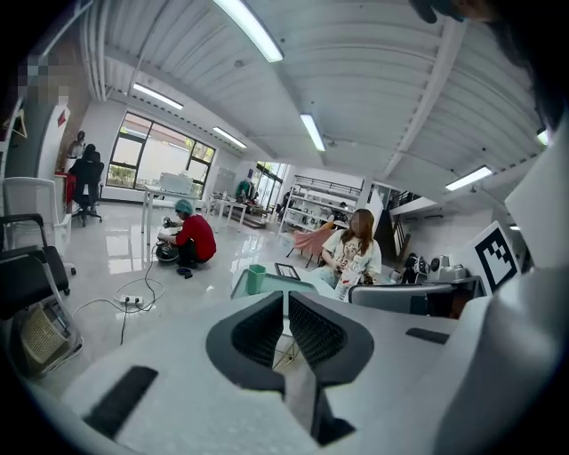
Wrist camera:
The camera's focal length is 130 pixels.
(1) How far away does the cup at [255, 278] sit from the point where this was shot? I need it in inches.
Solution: It's 16.2in away.
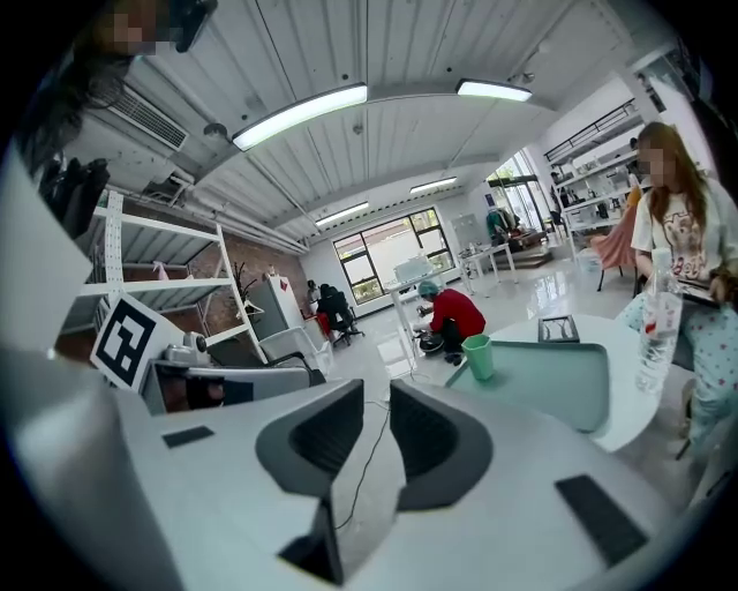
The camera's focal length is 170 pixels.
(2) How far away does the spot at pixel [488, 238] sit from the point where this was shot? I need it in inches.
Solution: It's 180.3in away.
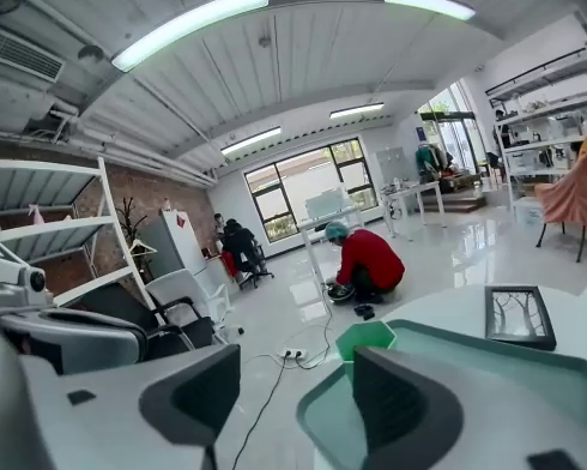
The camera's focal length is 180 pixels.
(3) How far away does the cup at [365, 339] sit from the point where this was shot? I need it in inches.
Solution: It's 7.6in away.
